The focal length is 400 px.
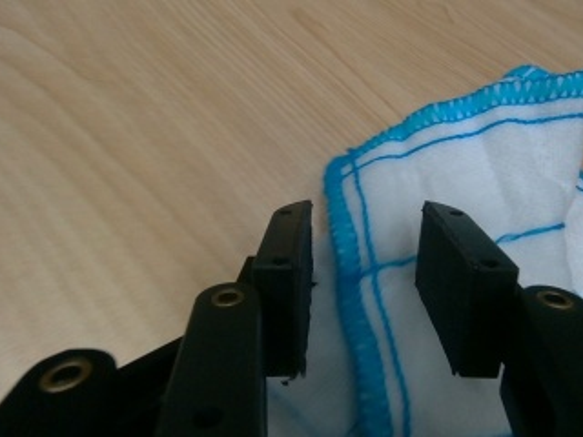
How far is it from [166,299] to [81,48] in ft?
0.380

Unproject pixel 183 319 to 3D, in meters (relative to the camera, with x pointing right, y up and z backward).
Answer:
(-0.030, -0.028, -0.113)

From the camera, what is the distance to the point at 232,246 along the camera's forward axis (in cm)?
12.4

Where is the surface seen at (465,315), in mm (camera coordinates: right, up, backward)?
(32, -18, -70)

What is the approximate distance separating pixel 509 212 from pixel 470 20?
0.395 feet

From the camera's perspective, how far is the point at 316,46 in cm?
17.1

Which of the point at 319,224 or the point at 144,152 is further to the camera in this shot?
the point at 144,152

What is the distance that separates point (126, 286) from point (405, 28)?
159mm

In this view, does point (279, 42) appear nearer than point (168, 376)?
No

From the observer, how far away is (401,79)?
16.3cm

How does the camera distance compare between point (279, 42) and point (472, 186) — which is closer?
point (472, 186)

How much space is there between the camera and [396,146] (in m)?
0.130

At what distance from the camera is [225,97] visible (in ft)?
0.509

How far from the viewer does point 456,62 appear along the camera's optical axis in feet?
0.553

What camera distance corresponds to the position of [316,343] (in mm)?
93

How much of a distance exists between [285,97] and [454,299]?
0.355 feet

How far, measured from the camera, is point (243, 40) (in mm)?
172
